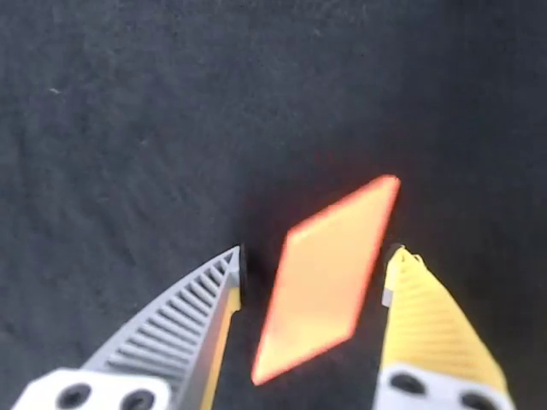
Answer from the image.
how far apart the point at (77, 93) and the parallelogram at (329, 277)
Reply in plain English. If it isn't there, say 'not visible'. Roughly 9.5 centimetres in a straight line.
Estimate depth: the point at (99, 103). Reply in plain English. Around 11.7 centimetres.
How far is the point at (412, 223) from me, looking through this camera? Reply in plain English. Depth: 12.0 centimetres.
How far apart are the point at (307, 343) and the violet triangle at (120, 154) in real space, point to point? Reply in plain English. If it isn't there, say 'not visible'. not visible
